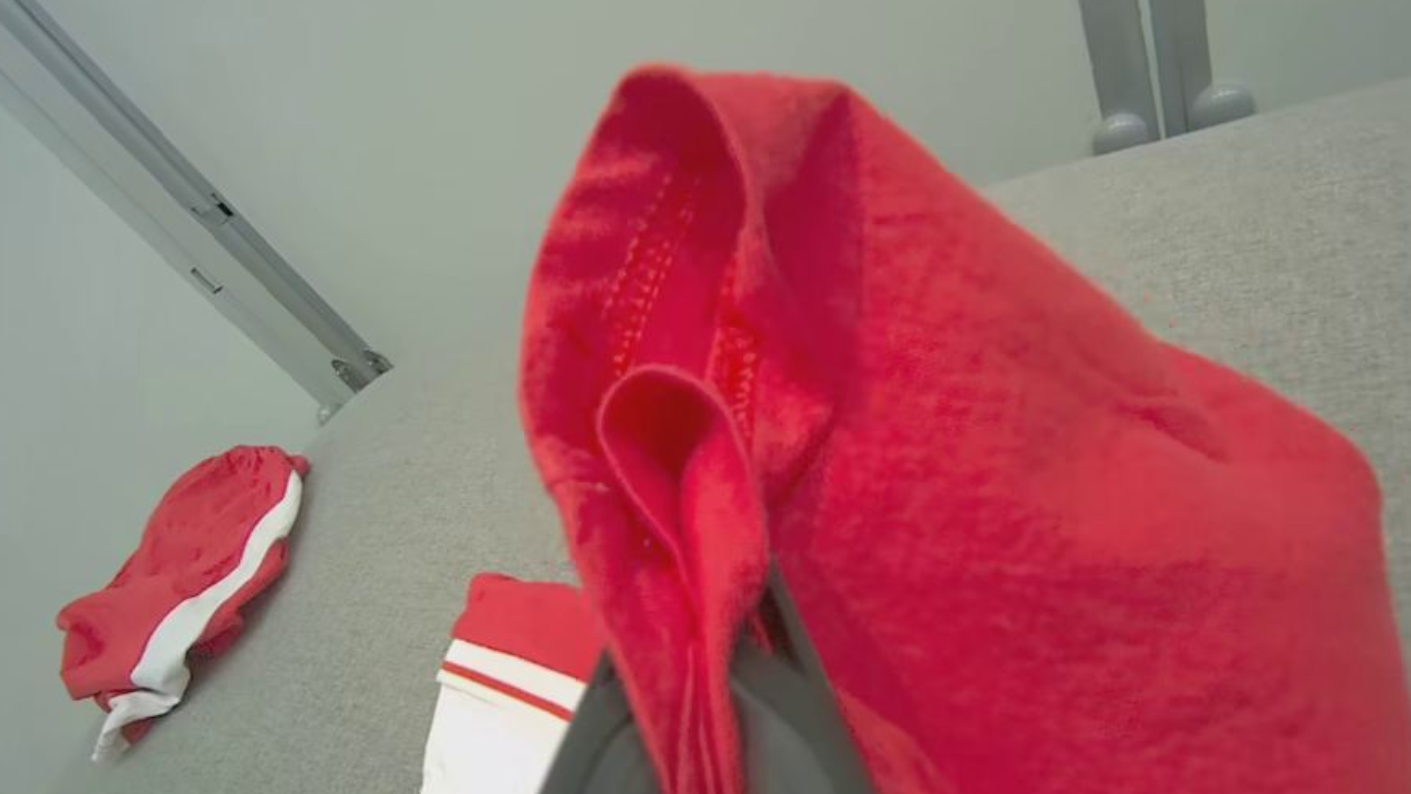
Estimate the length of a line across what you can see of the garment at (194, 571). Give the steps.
Actual size ≈ 19.1 cm
Edges: (85, 696), (296, 456)
Size in pixels = sqrt((296 - 85)^2 + (696 - 456)^2) = 320 px
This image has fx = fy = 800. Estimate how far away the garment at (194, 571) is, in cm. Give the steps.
Depth = focal length * actual size / size in pixels = 800 * 19.1 / 320 = 47.8 cm
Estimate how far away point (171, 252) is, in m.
0.913
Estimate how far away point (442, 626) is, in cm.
35.0
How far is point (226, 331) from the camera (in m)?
0.961
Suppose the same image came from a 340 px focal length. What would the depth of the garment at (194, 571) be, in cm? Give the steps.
Depth = focal length * actual size / size in pixels = 340 * 19.1 / 320 = 20.3 cm
